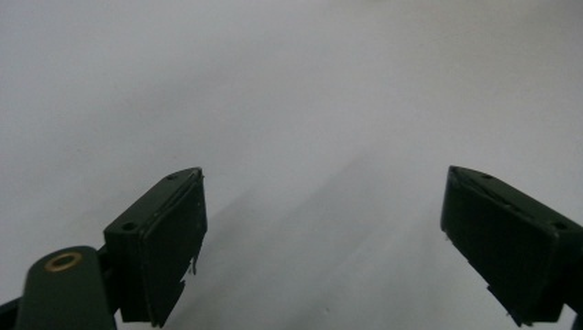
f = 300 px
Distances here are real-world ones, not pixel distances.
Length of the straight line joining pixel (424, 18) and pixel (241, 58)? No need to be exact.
12 centimeters.
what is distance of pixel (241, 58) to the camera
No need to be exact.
16 centimeters.
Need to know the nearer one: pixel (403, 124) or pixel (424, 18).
Pixel (403, 124).
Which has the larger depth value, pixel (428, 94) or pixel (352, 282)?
Pixel (428, 94).
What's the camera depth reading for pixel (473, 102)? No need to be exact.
16 centimeters.
